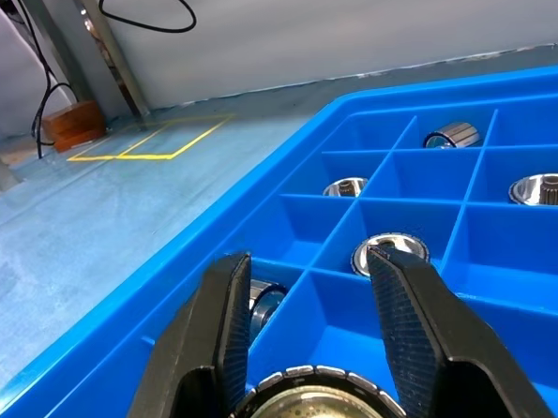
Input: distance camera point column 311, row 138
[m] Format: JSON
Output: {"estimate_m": 0.243}
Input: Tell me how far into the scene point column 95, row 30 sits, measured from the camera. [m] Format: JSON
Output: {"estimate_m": 0.707}
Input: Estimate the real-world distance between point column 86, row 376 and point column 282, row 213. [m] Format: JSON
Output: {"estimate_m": 0.128}
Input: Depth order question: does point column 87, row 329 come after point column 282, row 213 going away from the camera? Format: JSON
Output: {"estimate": false}
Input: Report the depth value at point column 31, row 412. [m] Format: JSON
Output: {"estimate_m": 0.113}
